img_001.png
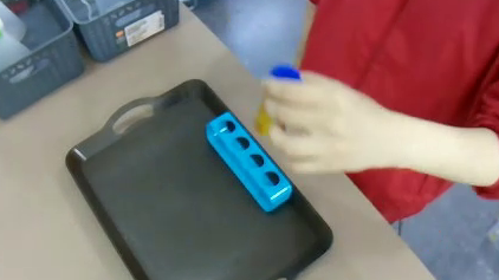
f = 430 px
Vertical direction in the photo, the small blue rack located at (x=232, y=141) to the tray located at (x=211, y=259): down.
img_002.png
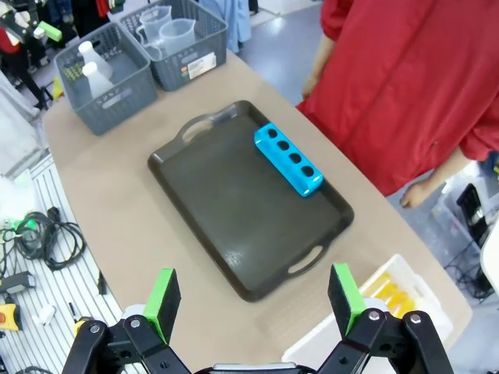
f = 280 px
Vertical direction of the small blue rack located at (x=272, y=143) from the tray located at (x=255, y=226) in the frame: up
